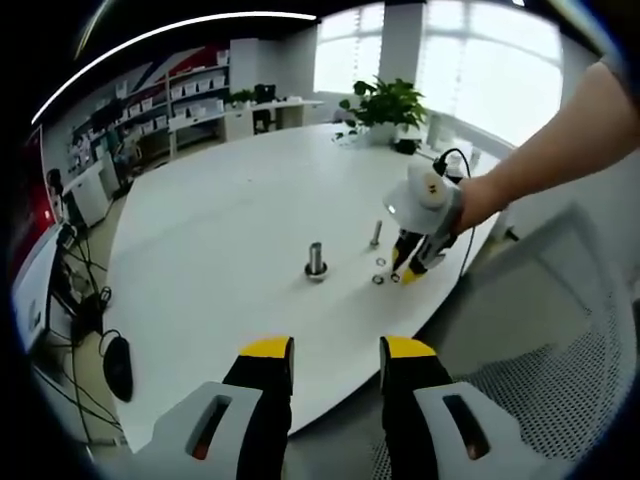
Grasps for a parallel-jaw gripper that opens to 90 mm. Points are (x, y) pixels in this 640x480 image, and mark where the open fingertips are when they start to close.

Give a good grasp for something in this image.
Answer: [[300, 267], [331, 254]]

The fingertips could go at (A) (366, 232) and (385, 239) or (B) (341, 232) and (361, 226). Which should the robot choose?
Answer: A

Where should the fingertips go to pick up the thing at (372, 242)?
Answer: [[365, 233], [387, 236]]

